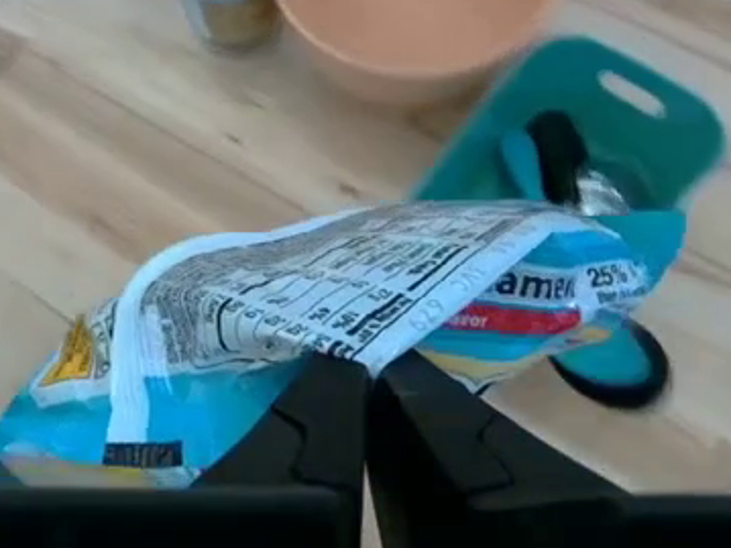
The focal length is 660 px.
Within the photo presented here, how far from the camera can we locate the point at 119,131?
0.387 meters

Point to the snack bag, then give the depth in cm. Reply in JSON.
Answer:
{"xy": [363, 314], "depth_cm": 10.4}

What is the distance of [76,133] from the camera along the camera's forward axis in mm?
386

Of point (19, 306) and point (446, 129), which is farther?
point (446, 129)

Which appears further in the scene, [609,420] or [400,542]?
[609,420]

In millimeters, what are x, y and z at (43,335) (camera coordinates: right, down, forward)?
(-175, 33, 346)

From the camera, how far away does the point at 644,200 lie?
0.351 metres

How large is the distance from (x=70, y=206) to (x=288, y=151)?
0.431ft

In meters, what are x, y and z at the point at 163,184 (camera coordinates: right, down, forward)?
(-0.118, -0.052, 0.376)

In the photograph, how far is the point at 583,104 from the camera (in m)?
0.370

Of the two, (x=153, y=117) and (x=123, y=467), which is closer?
(x=123, y=467)

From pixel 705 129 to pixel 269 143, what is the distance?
226 mm

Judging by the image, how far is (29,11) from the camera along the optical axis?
41.5 centimetres

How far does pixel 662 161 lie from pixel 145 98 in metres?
0.296

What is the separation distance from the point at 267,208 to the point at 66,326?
12.8cm

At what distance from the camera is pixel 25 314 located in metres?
0.350

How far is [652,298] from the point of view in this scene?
360 mm

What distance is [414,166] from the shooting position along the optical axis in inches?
15.05
